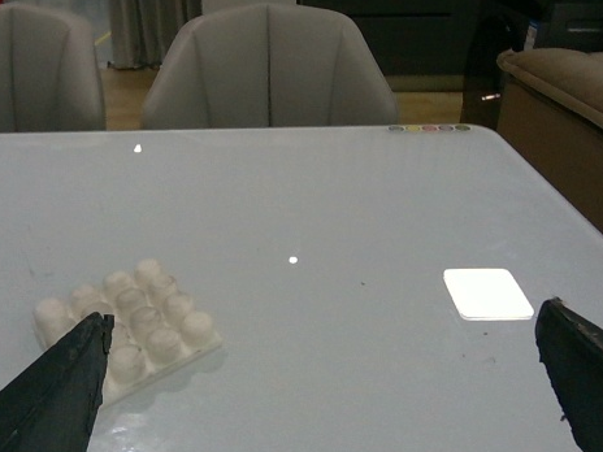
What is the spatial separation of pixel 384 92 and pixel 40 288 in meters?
0.681

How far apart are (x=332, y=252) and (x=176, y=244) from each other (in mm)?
179

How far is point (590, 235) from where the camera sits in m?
0.631

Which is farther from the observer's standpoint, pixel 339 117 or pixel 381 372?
pixel 339 117

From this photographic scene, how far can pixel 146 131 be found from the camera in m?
0.888

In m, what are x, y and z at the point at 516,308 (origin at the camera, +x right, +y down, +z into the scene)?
(0.206, 0.079, 0.518)

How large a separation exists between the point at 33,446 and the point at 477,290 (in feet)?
1.698

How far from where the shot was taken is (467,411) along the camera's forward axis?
41.3 centimetres

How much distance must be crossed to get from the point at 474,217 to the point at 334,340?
288 mm

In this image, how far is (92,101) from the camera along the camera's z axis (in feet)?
3.019

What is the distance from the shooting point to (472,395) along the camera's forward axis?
16.78 inches

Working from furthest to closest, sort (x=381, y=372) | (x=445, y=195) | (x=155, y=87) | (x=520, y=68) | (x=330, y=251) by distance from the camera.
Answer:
1. (x=520, y=68)
2. (x=155, y=87)
3. (x=445, y=195)
4. (x=330, y=251)
5. (x=381, y=372)

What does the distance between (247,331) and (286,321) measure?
0.039 meters

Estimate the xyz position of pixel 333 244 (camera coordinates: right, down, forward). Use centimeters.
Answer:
(3.6, 2.1, 60.3)

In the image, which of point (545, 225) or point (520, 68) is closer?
point (545, 225)

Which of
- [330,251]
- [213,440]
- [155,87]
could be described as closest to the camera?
[213,440]

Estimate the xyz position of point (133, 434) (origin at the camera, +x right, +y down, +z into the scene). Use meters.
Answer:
(-0.125, 0.155, 0.380)

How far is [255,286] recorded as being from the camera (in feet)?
1.742

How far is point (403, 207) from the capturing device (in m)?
0.679

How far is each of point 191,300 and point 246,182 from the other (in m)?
0.269

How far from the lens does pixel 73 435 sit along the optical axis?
0.083 m

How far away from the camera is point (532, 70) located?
5.152 ft
